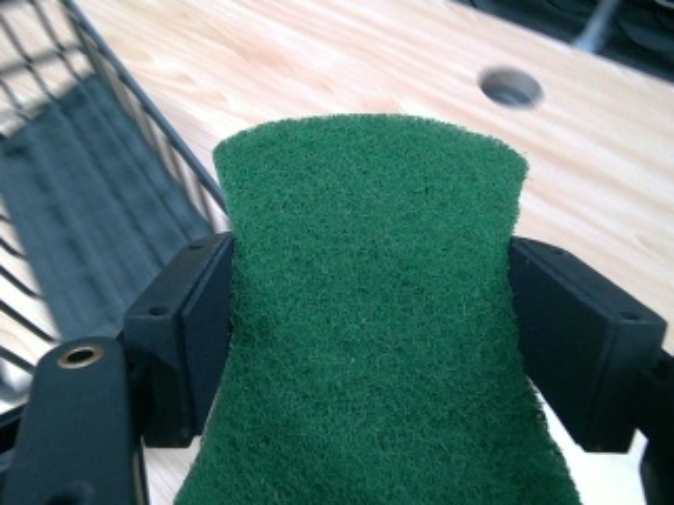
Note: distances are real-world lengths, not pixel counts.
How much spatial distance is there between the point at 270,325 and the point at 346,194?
1.24 inches

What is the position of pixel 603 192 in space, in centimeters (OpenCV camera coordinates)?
(18.2, -4.1, 31.3)

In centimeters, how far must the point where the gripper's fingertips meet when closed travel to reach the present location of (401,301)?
2.4

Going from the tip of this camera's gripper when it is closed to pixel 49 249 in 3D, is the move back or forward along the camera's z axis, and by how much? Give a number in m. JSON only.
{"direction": "forward", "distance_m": 0.152}

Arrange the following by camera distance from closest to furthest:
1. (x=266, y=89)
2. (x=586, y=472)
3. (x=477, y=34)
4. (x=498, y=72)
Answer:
(x=586, y=472) → (x=266, y=89) → (x=498, y=72) → (x=477, y=34)

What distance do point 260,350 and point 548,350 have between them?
0.172 feet

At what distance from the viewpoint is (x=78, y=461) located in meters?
0.05

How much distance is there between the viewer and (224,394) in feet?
0.28

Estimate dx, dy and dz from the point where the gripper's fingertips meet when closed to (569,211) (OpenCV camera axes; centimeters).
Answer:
(14.6, -3.4, 19.1)

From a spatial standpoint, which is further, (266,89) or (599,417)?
(266,89)

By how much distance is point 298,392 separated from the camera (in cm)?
8.3

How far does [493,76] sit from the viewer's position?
0.38 m

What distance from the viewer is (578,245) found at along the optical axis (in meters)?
0.29

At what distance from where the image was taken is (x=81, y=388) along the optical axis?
2.31 inches

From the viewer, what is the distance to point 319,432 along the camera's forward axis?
8.0 centimetres

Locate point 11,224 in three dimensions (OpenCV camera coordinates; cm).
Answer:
(-19.7, -1.7, 27.3)

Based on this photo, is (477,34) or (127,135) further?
(477,34)

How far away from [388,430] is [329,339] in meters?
0.02

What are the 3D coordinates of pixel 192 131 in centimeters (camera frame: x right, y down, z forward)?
(-10.6, -8.9, 33.3)

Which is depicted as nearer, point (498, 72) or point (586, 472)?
point (586, 472)

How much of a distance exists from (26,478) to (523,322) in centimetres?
8.1

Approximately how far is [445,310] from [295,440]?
0.120 feet

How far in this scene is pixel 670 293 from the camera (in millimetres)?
272

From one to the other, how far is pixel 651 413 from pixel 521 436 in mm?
23

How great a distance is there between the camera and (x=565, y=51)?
40.2cm

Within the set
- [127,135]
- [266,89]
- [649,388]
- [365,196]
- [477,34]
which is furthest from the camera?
[477,34]

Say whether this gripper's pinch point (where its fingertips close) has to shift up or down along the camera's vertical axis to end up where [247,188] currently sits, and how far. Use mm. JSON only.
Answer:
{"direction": "up", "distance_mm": 20}
